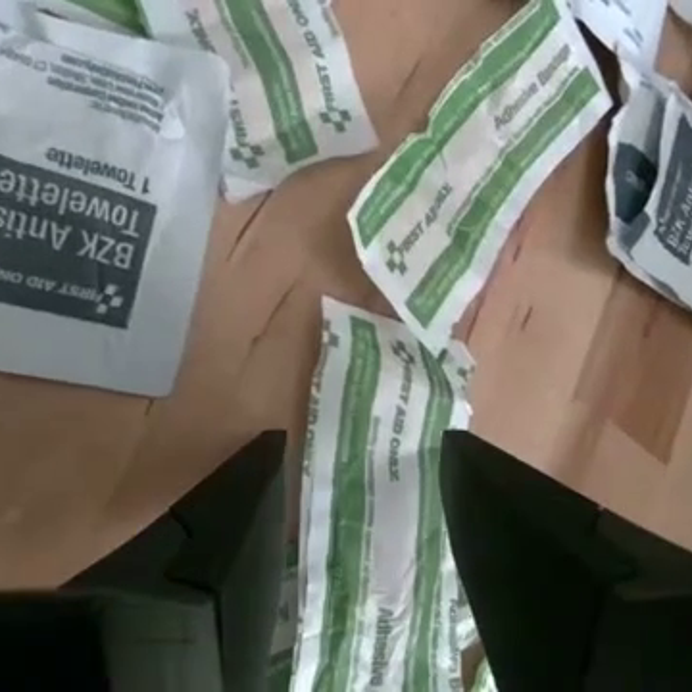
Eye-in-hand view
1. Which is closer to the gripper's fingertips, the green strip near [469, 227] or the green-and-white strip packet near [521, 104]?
green strip
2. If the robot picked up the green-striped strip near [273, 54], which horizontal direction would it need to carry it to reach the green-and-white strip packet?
right
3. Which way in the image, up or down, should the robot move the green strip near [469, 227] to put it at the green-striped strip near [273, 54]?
up
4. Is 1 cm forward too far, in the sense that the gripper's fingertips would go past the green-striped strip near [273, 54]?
No
